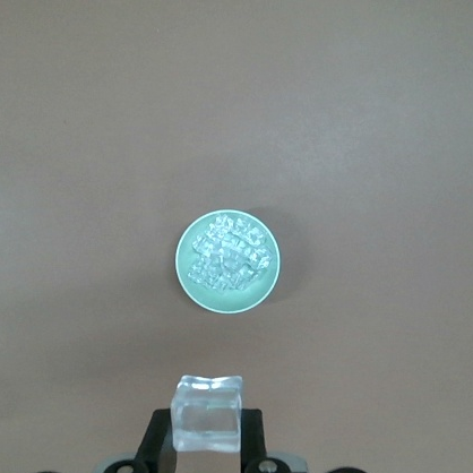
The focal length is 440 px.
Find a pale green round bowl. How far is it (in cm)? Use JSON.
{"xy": [226, 263], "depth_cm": 59.0}
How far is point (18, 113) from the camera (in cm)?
59.9
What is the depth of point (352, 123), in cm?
57.7
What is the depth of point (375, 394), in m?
0.635
